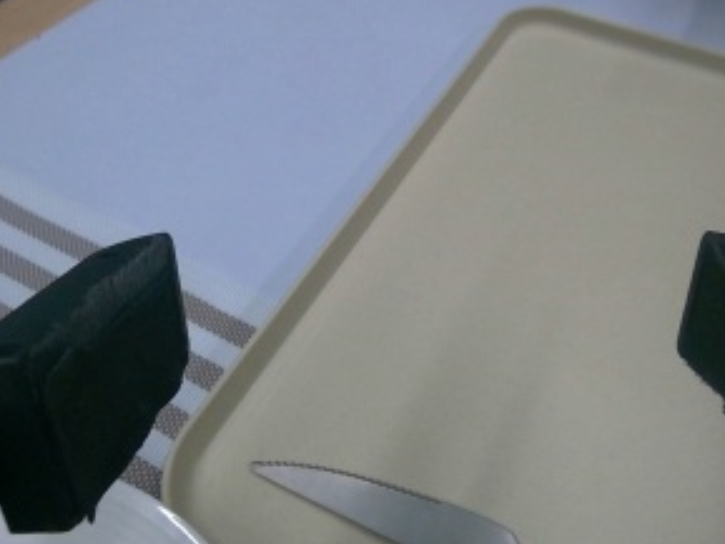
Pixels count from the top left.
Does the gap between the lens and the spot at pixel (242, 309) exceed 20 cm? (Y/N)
Y
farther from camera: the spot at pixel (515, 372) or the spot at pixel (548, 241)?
the spot at pixel (548, 241)
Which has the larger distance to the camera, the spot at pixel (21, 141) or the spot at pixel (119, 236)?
the spot at pixel (21, 141)
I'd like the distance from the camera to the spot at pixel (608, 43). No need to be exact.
approximately 36 cm
